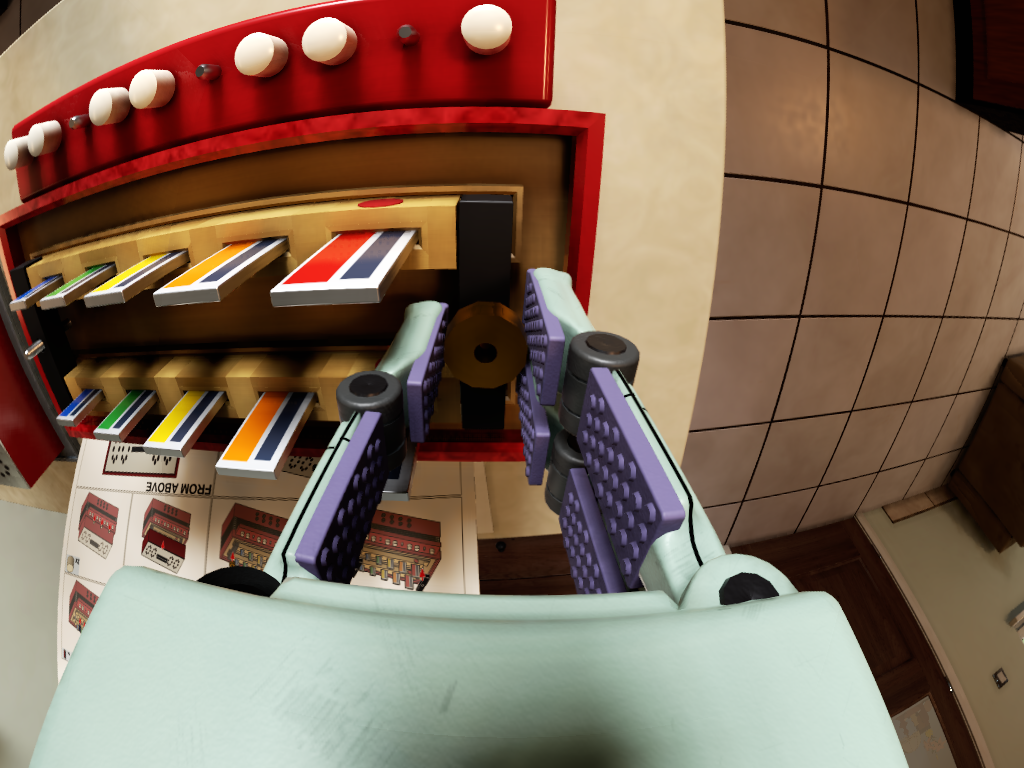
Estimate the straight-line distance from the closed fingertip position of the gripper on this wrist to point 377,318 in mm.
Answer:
61

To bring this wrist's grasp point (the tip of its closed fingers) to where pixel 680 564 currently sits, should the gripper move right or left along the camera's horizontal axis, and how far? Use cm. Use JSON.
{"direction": "right", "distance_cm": 3.0}

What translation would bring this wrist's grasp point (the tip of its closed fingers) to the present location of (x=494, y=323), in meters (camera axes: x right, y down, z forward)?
(0.003, -0.009, -0.004)

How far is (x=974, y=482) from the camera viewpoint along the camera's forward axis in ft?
4.943

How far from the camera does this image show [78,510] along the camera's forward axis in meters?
0.279

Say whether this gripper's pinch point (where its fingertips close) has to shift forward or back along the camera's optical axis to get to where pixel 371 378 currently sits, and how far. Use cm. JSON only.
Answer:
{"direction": "back", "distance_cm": 3.4}

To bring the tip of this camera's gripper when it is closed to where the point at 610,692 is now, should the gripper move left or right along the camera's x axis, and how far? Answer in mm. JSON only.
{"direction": "right", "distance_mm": 16}

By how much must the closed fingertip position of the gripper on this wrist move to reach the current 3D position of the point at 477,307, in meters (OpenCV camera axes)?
(-0.002, -0.014, -0.001)

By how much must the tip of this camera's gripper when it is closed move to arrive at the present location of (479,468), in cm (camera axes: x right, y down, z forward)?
(-2.0, 8.2, 26.0)

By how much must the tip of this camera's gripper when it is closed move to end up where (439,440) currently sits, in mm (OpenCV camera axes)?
(-23, 32, 62)

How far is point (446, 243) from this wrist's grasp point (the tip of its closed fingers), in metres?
0.037

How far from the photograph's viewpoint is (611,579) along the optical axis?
2.90 inches

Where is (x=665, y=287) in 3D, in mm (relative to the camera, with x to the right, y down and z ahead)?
(111, -70, 308)

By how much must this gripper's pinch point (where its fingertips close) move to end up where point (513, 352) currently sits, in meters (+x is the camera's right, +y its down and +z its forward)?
(0.009, -0.001, 0.001)

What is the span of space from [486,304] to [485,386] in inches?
0.98

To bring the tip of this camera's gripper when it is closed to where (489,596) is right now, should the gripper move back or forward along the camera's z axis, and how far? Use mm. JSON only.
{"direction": "back", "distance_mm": 86}

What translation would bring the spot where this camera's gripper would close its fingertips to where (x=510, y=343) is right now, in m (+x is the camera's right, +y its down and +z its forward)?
(0.008, -0.004, 0.000)

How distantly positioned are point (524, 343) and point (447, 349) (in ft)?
0.074

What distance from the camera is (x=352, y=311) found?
167mm

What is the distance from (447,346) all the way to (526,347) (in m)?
0.023
